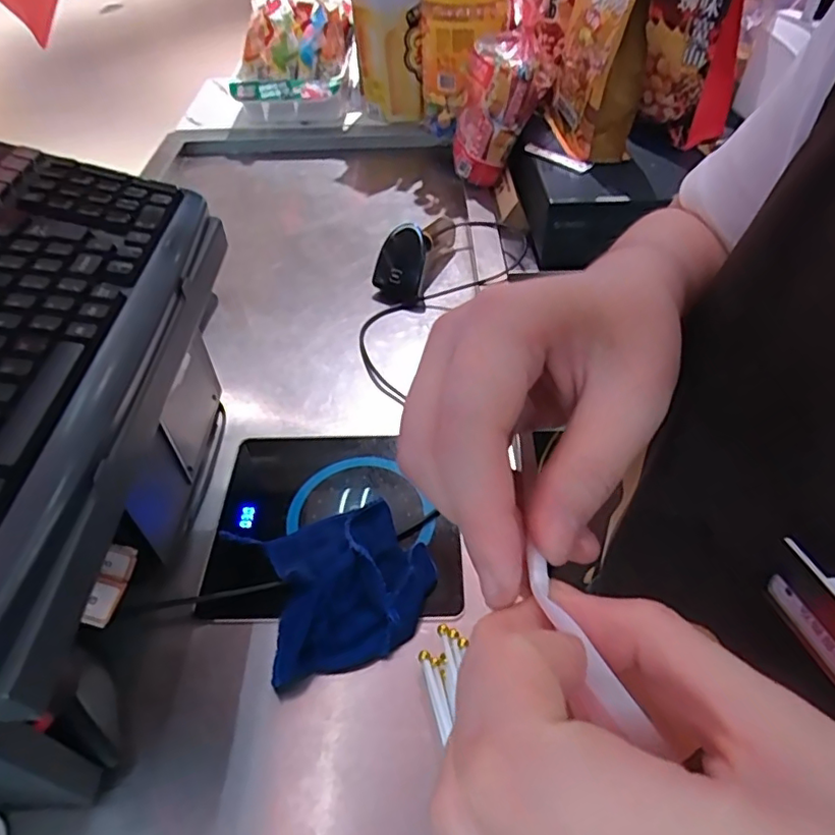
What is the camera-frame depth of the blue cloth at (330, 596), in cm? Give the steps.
Edge pixels: (278, 623), (436, 571)
Actual size across the line of sight ≈ 14.0 cm
Size in pixels = sqrt((436 - 278)^2 + (623 - 571)^2) = 166 px
Focal length ≈ 580 px
Depth = focal length * actual size / size in pixels = 580 * 14.0 / 166 = 48.9 cm
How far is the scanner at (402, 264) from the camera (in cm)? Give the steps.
Edge pixels: (410, 223), (392, 304)
Actual size across the line of sight ≈ 11.1 cm
Size in pixels = sqrt((410 - 392)^2 + (304 - 223)^2) = 83 px
Depth = focal length * actual size / size in pixels = 580 * 11.1 / 83 = 77.6 cm
